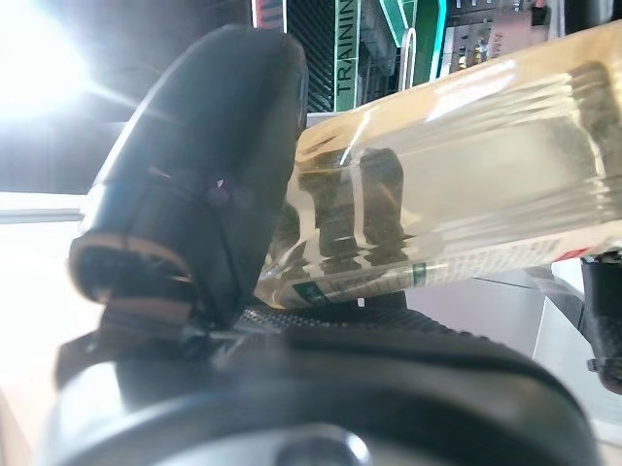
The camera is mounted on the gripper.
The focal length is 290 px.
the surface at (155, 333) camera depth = 5.2 cm
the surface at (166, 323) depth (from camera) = 5.1 cm
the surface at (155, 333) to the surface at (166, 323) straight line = 0.3 cm
